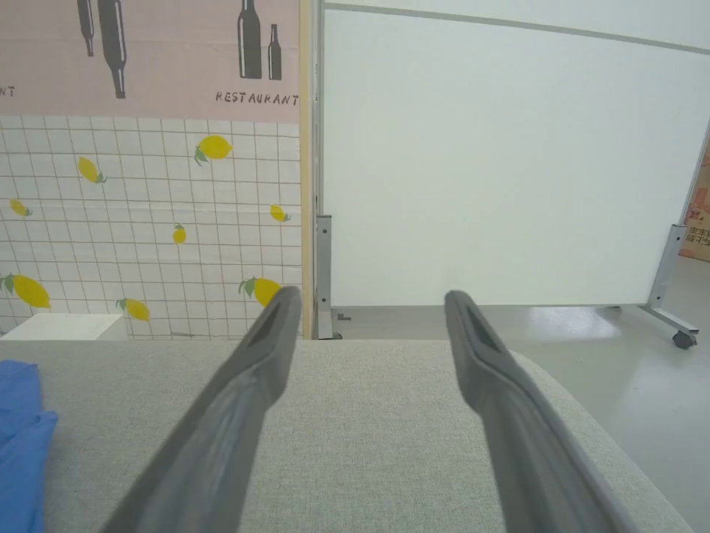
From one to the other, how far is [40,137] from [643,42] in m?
1.511

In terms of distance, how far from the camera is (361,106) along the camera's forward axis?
95.3 centimetres

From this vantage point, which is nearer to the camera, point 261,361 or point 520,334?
point 261,361

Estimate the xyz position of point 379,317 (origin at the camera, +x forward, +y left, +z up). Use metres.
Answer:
(1.216, -0.083, -0.169)

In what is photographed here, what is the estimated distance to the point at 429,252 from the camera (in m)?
1.109

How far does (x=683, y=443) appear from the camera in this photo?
30.15 inches

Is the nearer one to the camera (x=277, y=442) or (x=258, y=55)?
(x=277, y=442)

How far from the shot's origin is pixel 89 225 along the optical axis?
844mm

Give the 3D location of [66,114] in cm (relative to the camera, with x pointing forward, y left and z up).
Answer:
(75.9, 61.3, 32.3)

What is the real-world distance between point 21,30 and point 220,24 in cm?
40.1

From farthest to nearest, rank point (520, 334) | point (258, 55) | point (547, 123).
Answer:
point (520, 334), point (547, 123), point (258, 55)

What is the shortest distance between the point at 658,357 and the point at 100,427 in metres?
1.450

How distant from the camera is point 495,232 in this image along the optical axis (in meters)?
1.102

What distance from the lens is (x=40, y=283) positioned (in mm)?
884

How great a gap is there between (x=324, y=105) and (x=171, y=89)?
0.359 metres

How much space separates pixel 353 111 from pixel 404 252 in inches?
16.57

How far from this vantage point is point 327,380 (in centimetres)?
37.3

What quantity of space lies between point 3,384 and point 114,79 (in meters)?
0.679

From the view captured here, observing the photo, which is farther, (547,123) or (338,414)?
(547,123)

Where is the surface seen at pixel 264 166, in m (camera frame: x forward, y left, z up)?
(0.828, 0.204, 0.225)

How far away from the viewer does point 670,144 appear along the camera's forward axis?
1050 mm

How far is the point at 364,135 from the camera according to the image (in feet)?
3.207

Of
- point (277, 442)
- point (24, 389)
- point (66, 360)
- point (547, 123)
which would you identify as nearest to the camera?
point (277, 442)
